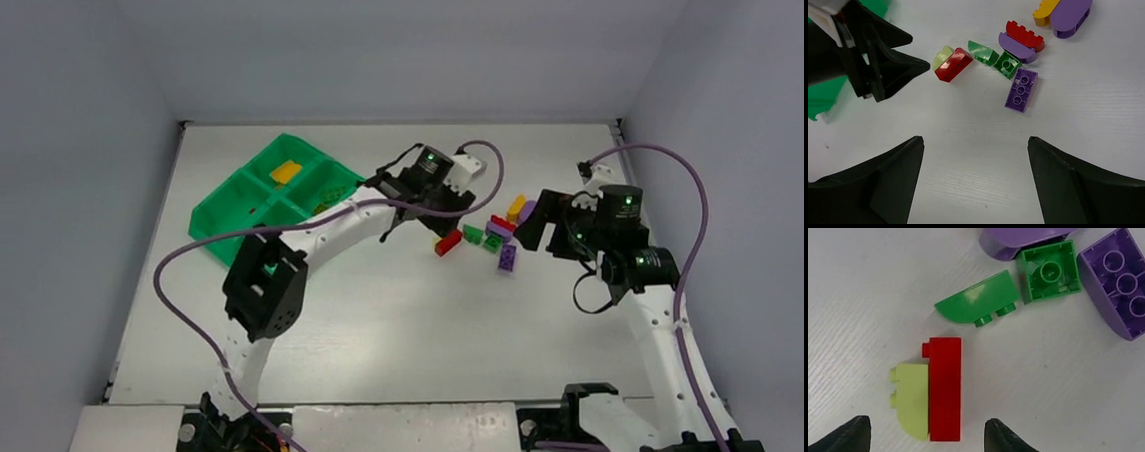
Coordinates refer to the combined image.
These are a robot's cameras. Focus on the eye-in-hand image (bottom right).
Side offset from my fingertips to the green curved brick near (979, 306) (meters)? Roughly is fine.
0.03 meters right to line up with the green curved brick near (979, 306).

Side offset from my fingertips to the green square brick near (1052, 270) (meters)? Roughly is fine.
0.08 meters right to line up with the green square brick near (1052, 270).

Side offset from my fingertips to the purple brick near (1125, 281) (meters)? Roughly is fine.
0.12 meters right to line up with the purple brick near (1125, 281).

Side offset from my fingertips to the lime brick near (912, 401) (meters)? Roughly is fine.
0.01 meters left to line up with the lime brick near (912, 401).

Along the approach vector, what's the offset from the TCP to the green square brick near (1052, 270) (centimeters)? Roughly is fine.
Close to 11 centimeters.

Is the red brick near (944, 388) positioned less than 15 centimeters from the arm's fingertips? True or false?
True.

